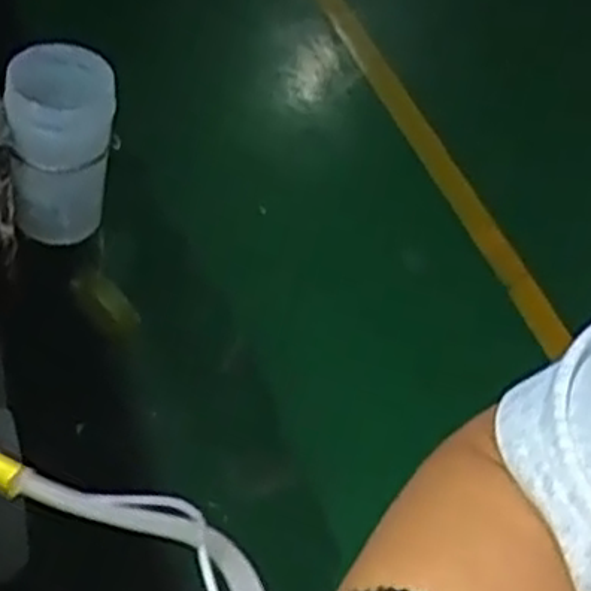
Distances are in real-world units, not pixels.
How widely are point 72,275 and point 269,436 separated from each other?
633 millimetres

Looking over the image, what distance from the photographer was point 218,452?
141.2 centimetres

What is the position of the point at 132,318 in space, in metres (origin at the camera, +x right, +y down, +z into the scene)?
(-0.149, 0.021, 0.877)

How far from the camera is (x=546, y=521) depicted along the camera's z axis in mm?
282

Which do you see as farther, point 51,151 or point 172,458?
point 172,458

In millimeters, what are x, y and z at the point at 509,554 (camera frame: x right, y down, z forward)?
(58, 71, 270)

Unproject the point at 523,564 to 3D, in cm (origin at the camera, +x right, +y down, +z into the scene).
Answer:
(6.2, 7.3, 26.8)

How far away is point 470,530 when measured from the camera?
10.93 inches

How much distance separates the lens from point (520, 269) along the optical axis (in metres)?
1.908

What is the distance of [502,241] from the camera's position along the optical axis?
201.6 centimetres

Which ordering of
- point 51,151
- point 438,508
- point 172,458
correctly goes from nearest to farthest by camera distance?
point 438,508 < point 51,151 < point 172,458

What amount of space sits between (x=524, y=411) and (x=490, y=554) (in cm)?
5.5

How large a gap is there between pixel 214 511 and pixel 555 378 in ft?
3.850

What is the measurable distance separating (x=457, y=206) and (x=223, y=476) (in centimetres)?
87.1

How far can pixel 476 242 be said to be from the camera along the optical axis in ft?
6.471

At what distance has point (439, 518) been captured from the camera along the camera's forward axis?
11.31 inches

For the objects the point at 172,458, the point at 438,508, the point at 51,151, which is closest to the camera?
the point at 438,508

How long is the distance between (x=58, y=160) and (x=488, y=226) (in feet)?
4.783

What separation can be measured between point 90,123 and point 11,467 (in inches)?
14.61

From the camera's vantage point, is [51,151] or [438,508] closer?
[438,508]

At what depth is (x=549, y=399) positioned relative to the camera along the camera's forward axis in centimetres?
29.5

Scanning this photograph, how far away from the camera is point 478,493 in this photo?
0.971 ft
